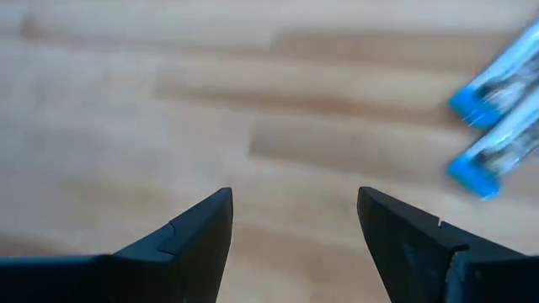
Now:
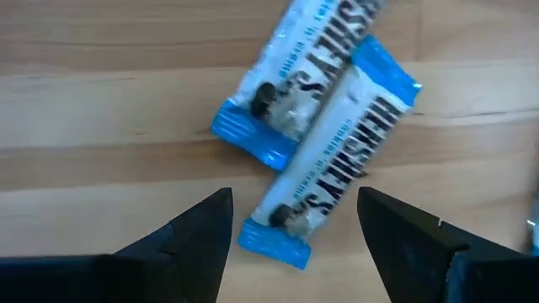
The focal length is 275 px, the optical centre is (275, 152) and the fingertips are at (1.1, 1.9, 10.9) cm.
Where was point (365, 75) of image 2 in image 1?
out of view
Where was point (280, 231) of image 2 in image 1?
[479, 167]
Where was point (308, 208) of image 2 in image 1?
[506, 153]
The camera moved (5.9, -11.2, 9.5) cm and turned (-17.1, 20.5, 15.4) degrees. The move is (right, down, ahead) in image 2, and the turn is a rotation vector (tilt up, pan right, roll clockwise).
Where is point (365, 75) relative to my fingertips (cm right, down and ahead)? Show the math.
Same point in image 1: out of view, so can't triangulate
Estimated depth ≈ 10.2 cm
Right of the camera = (x - centre x) · depth / focal length = (365 - 275) · 10.2 / 275 = 3.3 cm
Down from the camera = (y - centre y) · depth / focal length = (75 - 152) · 10.2 / 275 = -2.9 cm
Offset = (right, down, depth) - fingertips = (3.3, -2.9, 10.2) - (1.1, 1.9, 10.9) = (2.2, -4.8, -0.7) cm
Is that point where the fingertips would close? no
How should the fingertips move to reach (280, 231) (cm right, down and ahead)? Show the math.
Same point in image 1: (479, 167)
Lens distortion: small
Without the rotation = (479, 167) rotated by (17.1, -20.5, -15.4) degrees = (348, 51)
Disparity in y = 51 - 231 = -180 px
Pixels from centre = 51 - 152 = -101 px
Depth = (focal length · move down - pixels from centre · move ahead) / disparity = (275 · (-11.2) - (-101) · 9.5) / (-180) = (-3080 - (-959.5)) / (-180) = -2120.5 / (-180) = 11.8 cm
Right of the camera = (x - centre x) · depth / focal length = (280 - 275) · 11.8 / 275 = 0.2 cm
Down from the camera = (y - centre y) · depth / focal length = (231 - 152) · 11.8 / 275 = 3.4 cm
Offset = (right, down, depth) - fingertips = (0.2, 3.4, 11.8) - (1.1, 1.9, 10.9) = (-0.9, 1.5, 0.9) cm
Is that point where the fingertips would close? maybe
